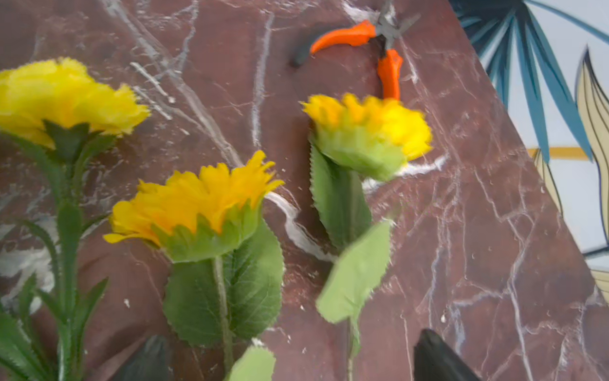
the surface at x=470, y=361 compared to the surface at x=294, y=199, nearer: the surface at x=294, y=199
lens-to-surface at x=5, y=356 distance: 15.3 centimeters
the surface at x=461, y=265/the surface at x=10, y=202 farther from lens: the surface at x=461, y=265
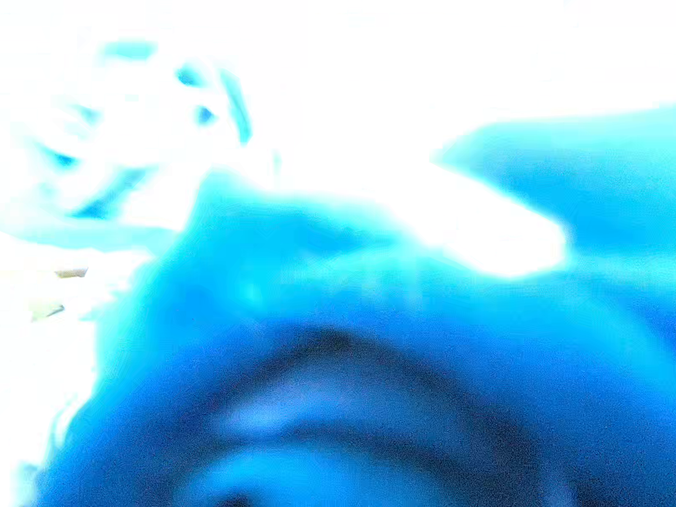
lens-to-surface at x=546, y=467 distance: 6.7 centimeters
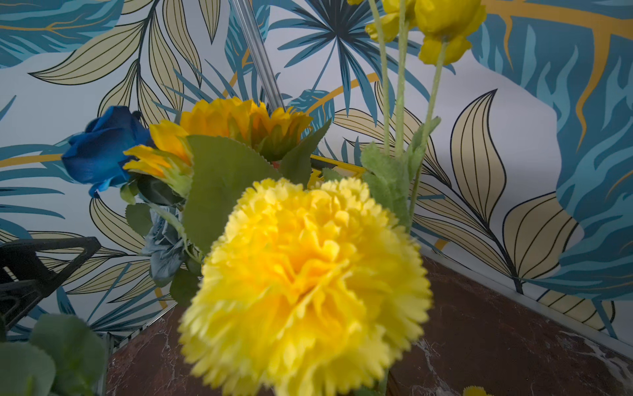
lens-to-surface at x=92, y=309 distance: 59.4 centimeters
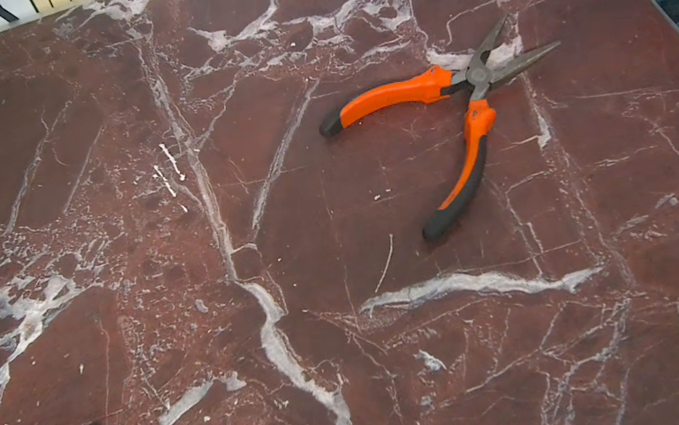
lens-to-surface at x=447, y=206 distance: 26.4 centimeters
